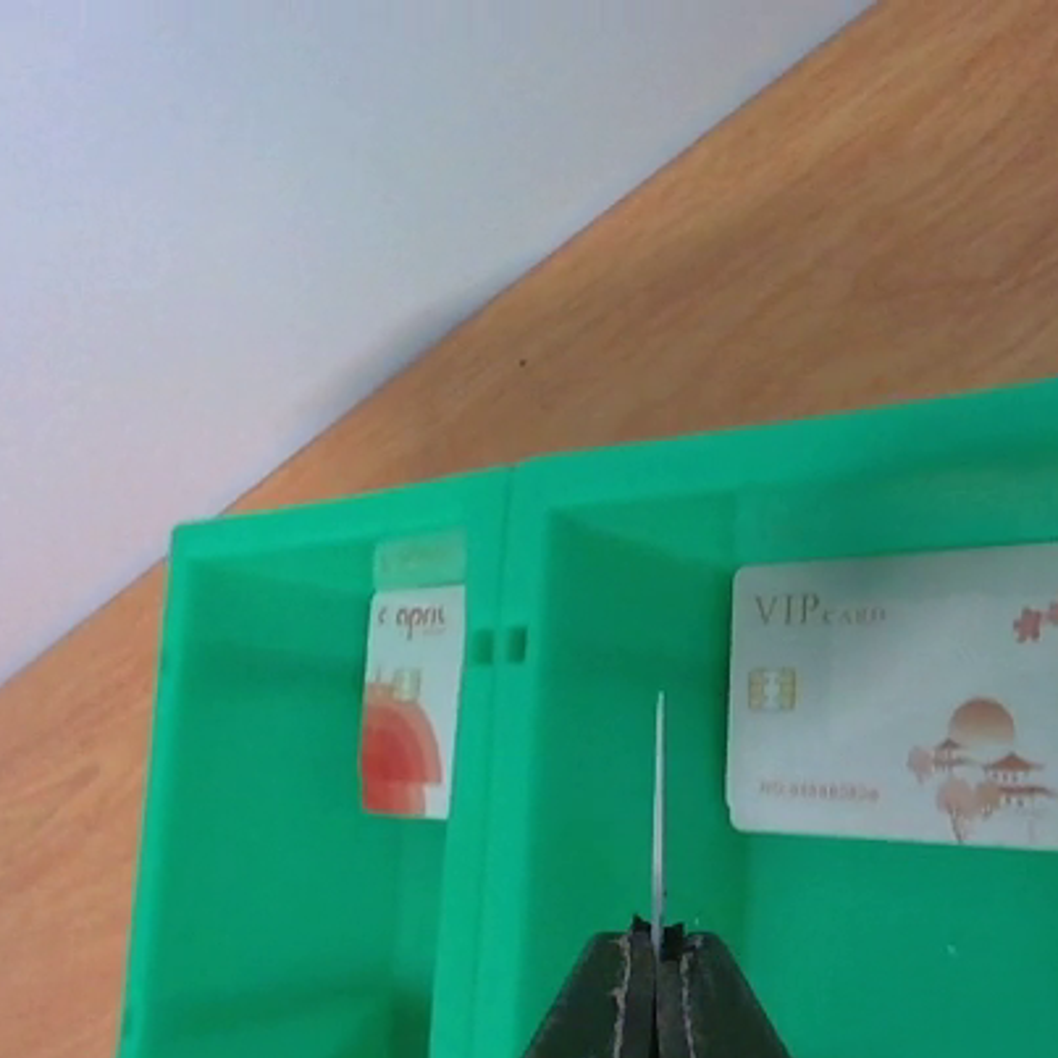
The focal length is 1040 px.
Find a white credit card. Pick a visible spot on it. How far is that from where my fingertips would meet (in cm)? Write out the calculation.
Where the fingertips would meet: pixel (655, 988), depth ≈ 9.5 cm
White credit card: pixel (938, 697), depth ≈ 20.2 cm
Ahead = object depth − fingertip depth = 20.2 − 9.5 = 10.7 cm
Right of the fingertips ≈ 5.6 cm
Down from the fingertips ≈ -1.9 cm
Straight-line distance = √(ahead² + right² + down²) = √(10.7² + 5.6² + (-1.9)²) = 12.2 cm
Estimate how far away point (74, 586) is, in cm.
42.4
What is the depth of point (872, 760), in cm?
20.8
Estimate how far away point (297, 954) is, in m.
0.279
